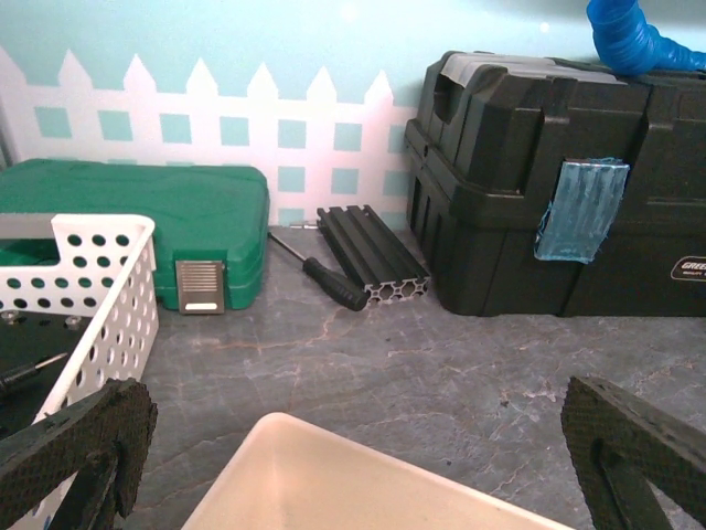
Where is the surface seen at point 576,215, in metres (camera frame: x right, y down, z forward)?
(0.148, -0.037, 0.292)

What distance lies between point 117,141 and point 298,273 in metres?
0.25

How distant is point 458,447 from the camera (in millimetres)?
248

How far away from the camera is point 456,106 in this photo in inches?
13.70

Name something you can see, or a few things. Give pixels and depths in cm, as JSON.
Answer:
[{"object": "black rail", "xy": [370, 260], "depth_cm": 38.6}, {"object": "cream tray", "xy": [331, 486], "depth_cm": 17.4}, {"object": "screwdriver", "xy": [320, 271], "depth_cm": 37.6}]

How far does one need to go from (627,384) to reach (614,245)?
0.10 metres

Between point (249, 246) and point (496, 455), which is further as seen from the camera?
point (249, 246)

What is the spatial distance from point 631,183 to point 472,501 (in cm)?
24.0

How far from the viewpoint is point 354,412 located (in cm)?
26.5

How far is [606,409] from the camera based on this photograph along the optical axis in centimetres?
7.9

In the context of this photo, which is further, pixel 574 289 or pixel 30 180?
pixel 30 180

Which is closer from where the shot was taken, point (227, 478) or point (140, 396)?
point (140, 396)

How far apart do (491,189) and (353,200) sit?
242 millimetres

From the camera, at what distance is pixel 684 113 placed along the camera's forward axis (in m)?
0.28

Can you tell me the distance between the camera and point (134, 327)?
25.4cm

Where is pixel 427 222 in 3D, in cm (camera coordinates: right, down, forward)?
(6.4, -4.5, 40.7)

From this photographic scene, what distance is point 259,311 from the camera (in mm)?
342

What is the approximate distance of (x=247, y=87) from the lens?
17.25 inches
